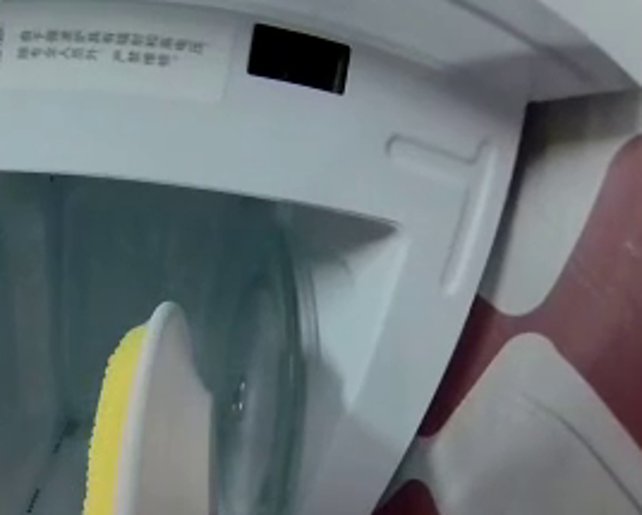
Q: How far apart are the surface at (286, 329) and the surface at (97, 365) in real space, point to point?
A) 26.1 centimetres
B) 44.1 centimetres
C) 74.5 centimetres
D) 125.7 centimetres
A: A)
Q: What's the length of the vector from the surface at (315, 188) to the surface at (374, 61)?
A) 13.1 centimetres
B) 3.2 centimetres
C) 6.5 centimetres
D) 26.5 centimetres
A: B)
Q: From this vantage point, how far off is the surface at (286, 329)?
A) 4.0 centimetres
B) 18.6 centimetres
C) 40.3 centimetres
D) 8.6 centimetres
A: B)
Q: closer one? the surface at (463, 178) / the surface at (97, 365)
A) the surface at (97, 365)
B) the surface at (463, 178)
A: B)
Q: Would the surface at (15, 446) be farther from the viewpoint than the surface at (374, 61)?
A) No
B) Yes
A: B)
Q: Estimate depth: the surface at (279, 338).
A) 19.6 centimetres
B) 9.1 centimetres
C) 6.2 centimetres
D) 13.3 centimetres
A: A)
